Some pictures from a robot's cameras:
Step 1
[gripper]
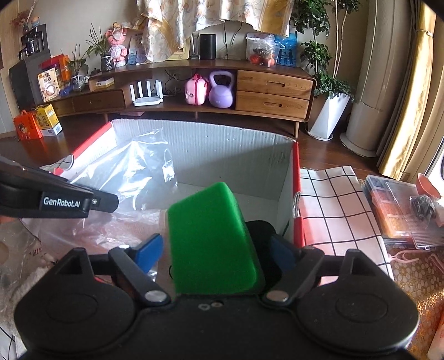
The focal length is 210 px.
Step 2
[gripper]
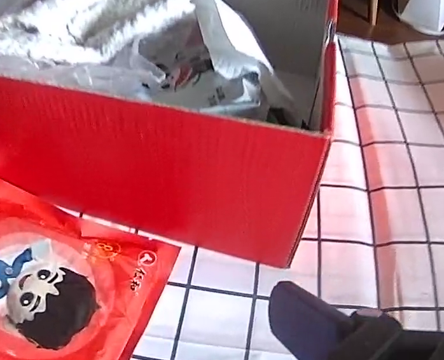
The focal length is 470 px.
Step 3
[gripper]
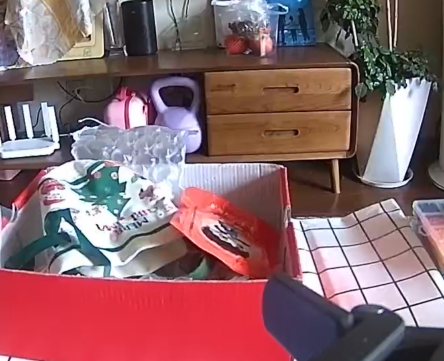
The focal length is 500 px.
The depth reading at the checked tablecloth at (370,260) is 0.54m.
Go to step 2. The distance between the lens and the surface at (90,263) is 0.26m.
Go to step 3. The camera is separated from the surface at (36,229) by 0.49m.
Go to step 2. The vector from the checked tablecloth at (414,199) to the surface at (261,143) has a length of 0.16m.
